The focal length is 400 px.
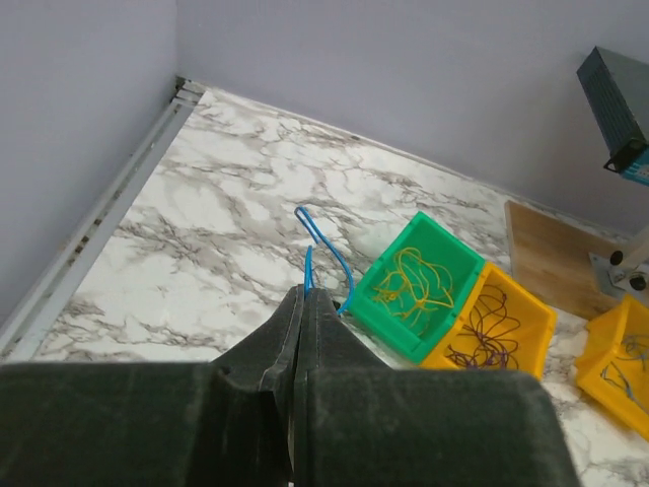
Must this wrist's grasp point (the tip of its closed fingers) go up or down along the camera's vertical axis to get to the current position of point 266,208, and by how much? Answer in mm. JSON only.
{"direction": "up", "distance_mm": 79}

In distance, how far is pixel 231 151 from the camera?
65.6 cm

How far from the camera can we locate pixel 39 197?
0.437 meters

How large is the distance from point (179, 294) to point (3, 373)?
478 mm

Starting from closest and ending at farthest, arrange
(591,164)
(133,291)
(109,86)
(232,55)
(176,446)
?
(176,446)
(133,291)
(109,86)
(232,55)
(591,164)

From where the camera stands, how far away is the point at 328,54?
2.259ft

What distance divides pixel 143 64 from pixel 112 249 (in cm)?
29.7

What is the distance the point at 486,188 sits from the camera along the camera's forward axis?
0.822 m

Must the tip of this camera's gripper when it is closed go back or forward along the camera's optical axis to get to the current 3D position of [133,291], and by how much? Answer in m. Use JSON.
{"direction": "forward", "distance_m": 0.319}

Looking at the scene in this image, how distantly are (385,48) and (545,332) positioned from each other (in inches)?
20.03

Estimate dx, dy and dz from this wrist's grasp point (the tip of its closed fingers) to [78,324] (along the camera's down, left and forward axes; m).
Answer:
(0.064, 0.265, 0.280)

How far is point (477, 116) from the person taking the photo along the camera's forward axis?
28.89 inches

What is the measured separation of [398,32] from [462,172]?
31.8 centimetres

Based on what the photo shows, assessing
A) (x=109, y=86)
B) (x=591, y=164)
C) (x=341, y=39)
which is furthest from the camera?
(x=591, y=164)

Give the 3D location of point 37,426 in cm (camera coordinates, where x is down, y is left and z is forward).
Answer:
(1.4, 2.2, 3.0)

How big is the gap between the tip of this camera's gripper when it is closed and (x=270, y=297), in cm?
37.9

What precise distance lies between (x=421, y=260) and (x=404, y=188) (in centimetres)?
18.8

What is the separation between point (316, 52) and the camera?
690mm

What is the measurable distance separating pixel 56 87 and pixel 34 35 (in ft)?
0.189

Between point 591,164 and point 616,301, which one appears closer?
point 616,301

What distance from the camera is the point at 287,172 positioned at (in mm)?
667

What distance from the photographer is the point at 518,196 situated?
2.761 feet

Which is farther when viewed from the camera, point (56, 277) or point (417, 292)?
point (417, 292)

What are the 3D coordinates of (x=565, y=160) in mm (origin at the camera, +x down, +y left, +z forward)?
(-172, -469, 775)

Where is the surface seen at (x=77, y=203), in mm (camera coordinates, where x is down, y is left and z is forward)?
(-59, 329, 519)

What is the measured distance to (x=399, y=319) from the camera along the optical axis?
556mm

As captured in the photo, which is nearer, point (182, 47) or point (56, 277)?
point (56, 277)
